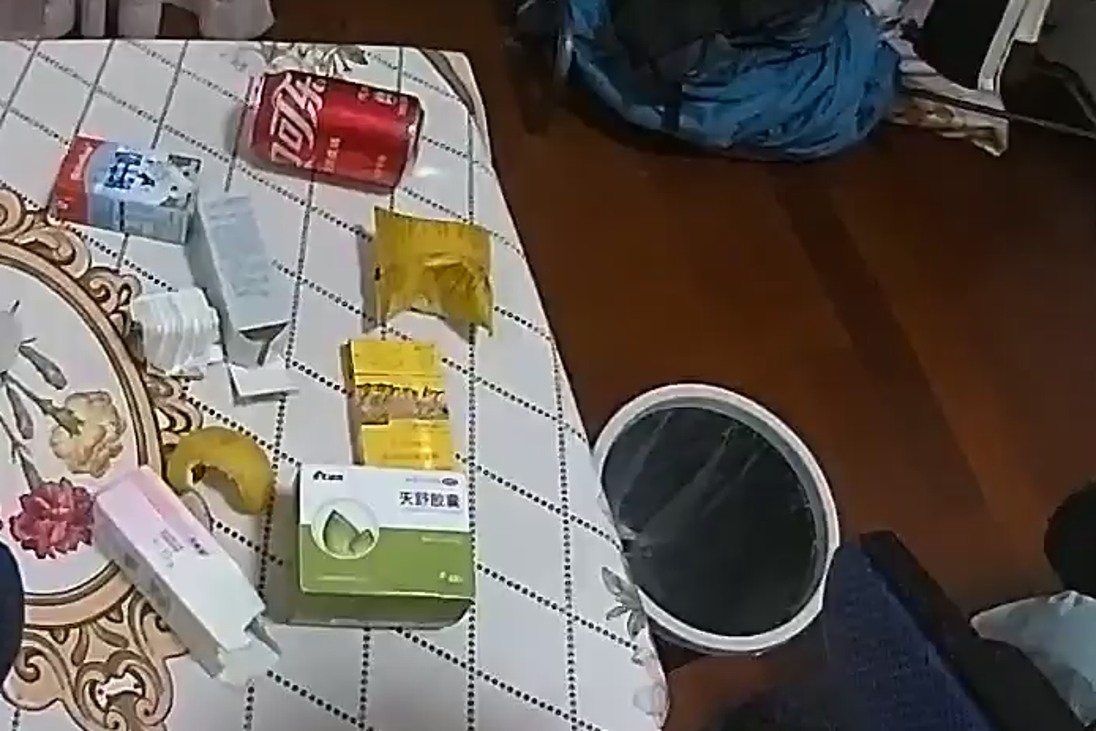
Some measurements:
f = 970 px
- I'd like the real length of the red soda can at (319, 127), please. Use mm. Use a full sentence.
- The estimate for the length of the red soda can at (319, 127) is 116 mm.
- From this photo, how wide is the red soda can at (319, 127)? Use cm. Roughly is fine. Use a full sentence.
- The real width of the red soda can at (319, 127) is roughly 7 cm.
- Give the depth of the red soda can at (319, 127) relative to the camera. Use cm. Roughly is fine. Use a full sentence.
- The camera is separated from the red soda can at (319, 127) by 63 cm.
